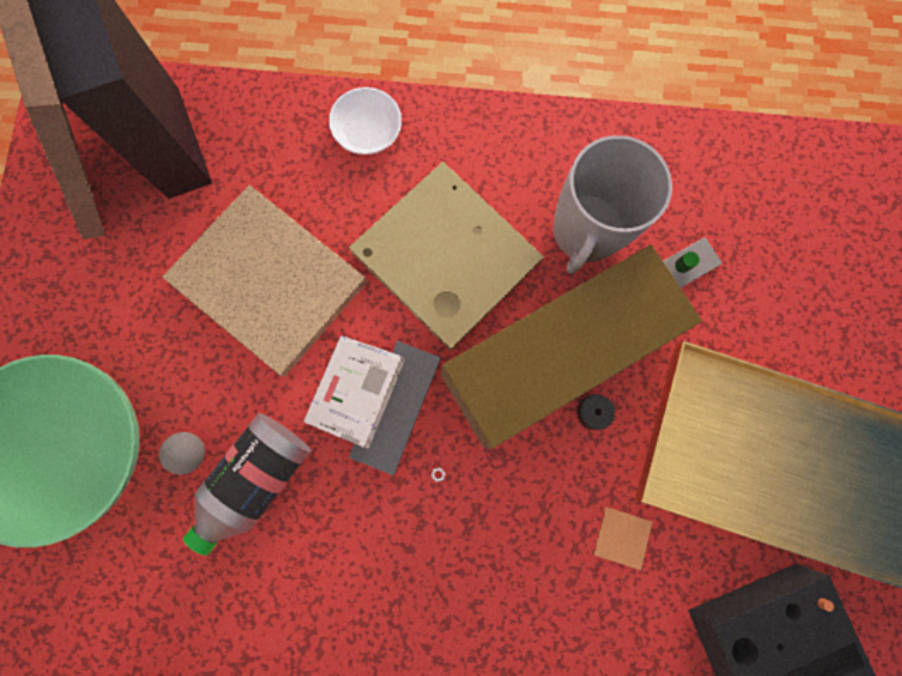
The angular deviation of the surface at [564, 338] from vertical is 90°.
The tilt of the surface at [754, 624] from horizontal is 0°.
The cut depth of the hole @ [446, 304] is 6 mm.
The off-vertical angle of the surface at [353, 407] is 69°.
